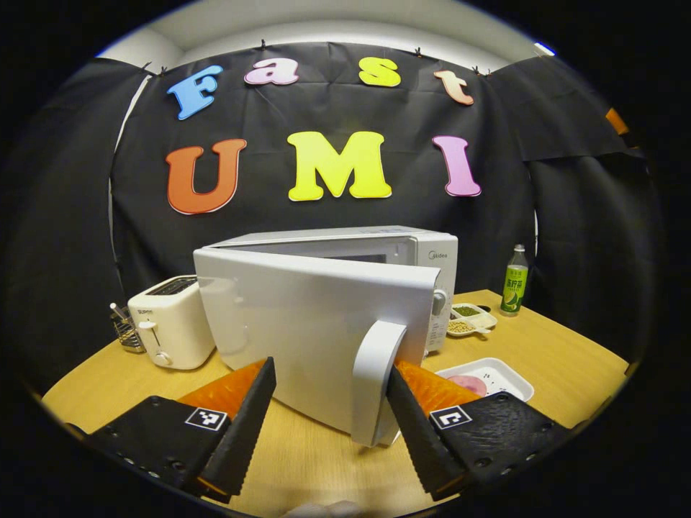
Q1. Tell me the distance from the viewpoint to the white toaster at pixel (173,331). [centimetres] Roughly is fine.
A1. The depth is 29cm.

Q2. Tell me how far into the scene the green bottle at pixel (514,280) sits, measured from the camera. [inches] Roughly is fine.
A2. Depth: 18in.

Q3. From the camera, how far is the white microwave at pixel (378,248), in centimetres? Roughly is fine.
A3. Maybe 33cm.

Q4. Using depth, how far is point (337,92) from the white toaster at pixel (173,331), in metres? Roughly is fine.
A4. About 0.96m.

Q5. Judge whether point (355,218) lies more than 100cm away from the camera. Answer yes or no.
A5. No.

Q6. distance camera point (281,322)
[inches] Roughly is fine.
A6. Looks like 7in.

